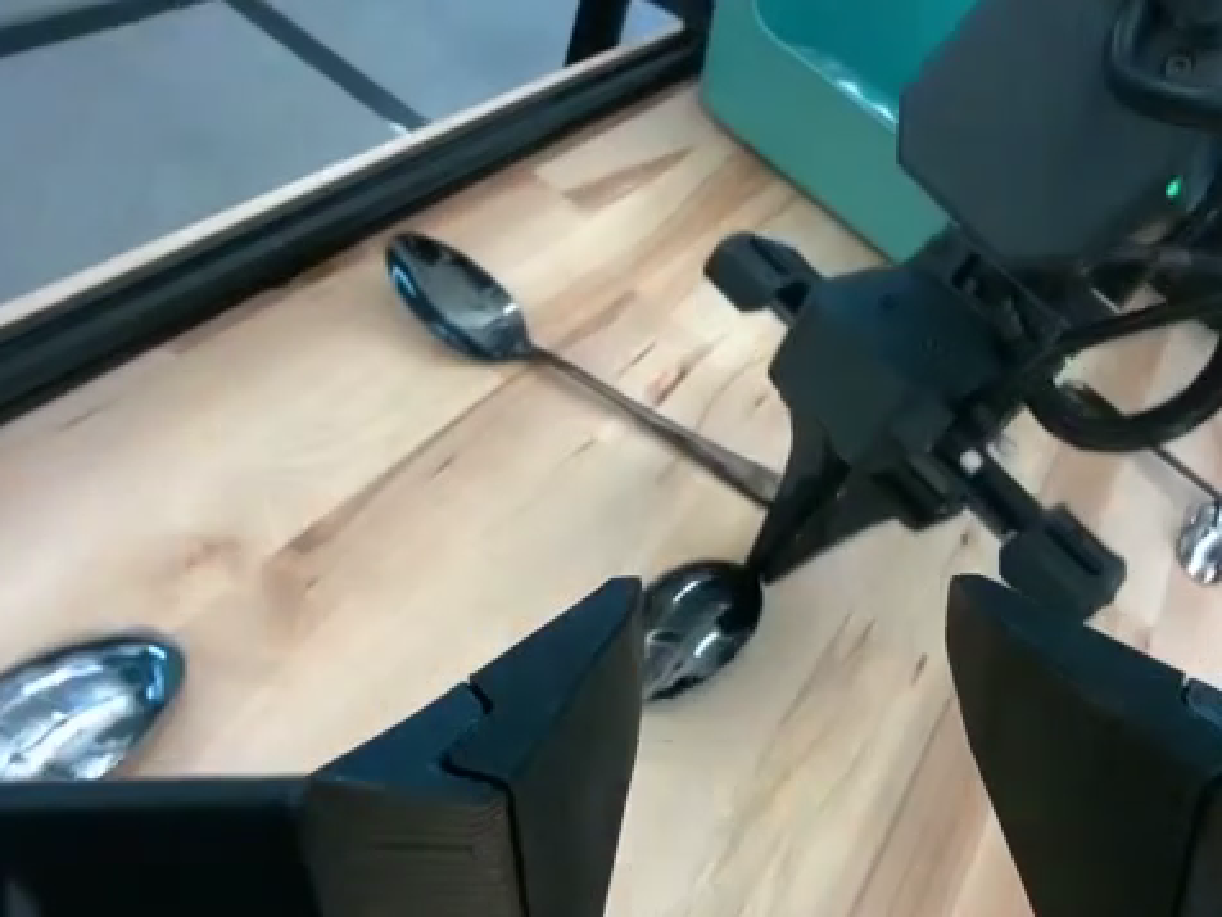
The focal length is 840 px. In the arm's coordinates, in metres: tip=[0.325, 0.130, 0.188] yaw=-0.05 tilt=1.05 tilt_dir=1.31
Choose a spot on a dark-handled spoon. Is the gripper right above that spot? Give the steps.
Dark-handled spoon: at (460, 299)
Spot straight below the gripper: (538, 902)
Gap right in the picture ~ -0.068 m
Gap up in the picture ~ 0.219 m
Picture right, in the arm's axes = (cos(yaw), sin(yaw)) = (cos(-0.05), sin(-0.05)) = (0.999, -0.050)
Picture up, in the arm's axes = (-sin(yaw), cos(yaw)) = (0.050, 0.999)
Move = gap right * picture right + gap up * picture up = -0.068 * (0.999, -0.050) + 0.219 * (0.050, 0.999) = (-0.057, 0.222) m
Target = tip + move = (0.325, 0.130) + (-0.057, 0.222) = (0.268, 0.352) m
Length of the move = sqrt((-0.057)**2 + 0.222**2) = 0.229 m
Lined up (within 0.02 m)? 0.229 >= 0.02, so no
